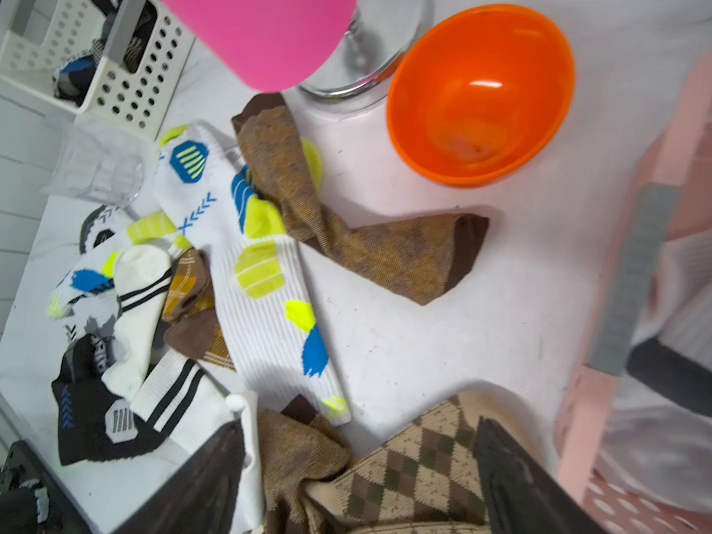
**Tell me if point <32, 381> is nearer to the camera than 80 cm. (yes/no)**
Yes.

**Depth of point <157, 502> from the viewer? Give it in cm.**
6.4 cm.

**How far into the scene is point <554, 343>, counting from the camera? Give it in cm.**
20.7 cm.

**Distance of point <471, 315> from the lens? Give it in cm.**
22.9 cm.

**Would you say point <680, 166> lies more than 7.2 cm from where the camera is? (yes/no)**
Yes.

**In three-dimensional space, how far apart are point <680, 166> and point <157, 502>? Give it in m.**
0.211 m.

